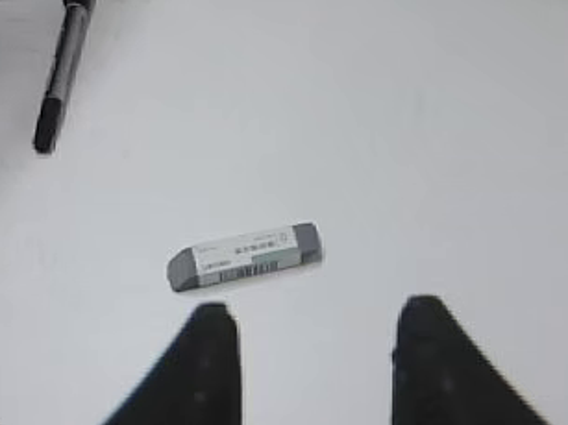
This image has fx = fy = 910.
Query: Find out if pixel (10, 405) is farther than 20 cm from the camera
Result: yes
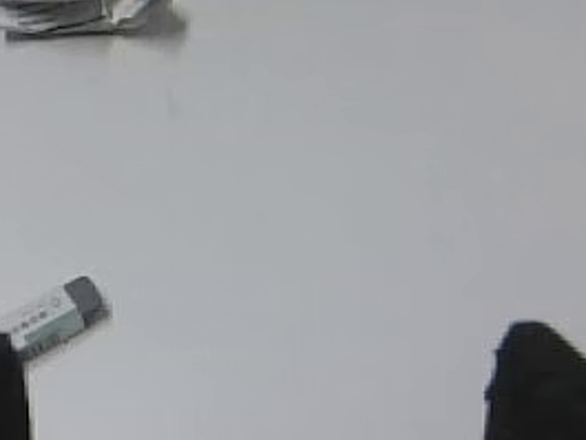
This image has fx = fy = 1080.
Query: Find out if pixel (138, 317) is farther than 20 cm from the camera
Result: yes
